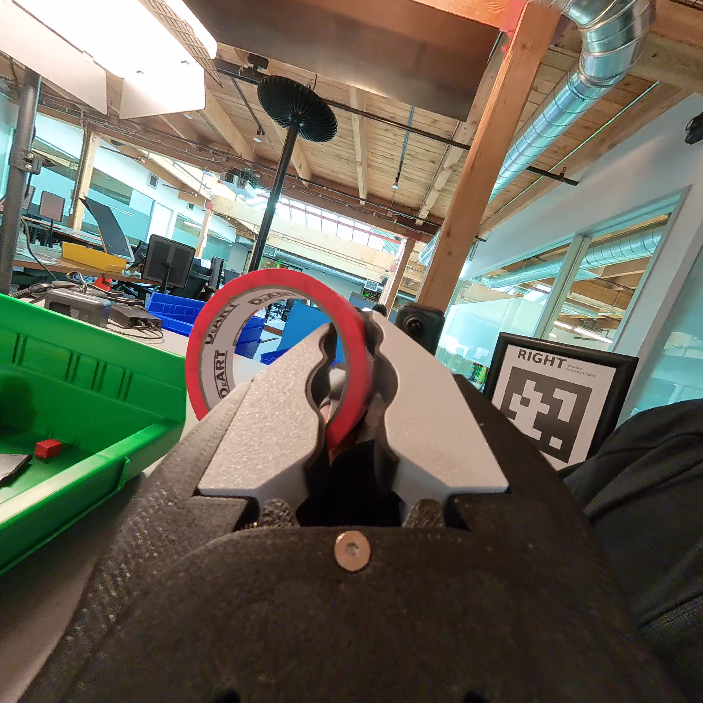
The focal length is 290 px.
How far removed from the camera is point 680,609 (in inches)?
7.12

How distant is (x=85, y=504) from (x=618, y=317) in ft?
14.38

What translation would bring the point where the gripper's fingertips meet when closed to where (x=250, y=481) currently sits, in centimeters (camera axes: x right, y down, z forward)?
(-2.3, 4.5, -8.7)

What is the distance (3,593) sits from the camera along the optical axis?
0.475ft

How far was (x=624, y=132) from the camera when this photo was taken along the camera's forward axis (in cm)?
246.6

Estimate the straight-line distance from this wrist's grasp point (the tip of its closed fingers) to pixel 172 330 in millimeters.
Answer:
755

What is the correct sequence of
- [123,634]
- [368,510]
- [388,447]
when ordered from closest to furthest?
[123,634] < [388,447] < [368,510]

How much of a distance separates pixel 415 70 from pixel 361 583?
2.74 meters

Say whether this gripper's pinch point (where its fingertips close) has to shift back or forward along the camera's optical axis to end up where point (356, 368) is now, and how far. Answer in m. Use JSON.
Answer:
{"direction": "back", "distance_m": 0.018}

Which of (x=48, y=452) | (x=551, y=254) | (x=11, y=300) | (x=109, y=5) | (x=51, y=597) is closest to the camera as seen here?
(x=51, y=597)

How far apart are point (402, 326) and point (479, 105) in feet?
10.55

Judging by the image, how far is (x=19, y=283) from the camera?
5.323ft

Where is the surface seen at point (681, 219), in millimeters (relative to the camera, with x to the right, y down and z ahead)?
(1998, -798, 1784)

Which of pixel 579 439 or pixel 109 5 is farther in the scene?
pixel 579 439

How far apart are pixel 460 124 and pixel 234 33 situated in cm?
227.8

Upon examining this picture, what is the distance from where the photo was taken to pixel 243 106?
14.242ft

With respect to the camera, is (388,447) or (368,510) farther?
(368,510)

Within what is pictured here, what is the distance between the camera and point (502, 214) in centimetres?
434.4

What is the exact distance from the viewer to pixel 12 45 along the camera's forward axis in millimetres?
454

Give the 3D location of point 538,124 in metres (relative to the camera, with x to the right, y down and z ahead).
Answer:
(1.290, -1.566, 2.036)

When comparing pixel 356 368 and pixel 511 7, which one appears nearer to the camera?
pixel 356 368

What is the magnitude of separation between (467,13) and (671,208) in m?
1.79

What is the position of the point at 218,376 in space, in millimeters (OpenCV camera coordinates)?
(-75, 14, 166)

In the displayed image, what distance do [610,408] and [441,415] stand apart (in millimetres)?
617

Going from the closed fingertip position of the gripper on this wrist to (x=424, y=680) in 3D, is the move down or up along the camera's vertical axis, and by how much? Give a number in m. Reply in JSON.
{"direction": "down", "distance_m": 0.059}

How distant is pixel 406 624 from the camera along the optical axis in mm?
42

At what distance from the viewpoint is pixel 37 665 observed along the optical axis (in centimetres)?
12.6
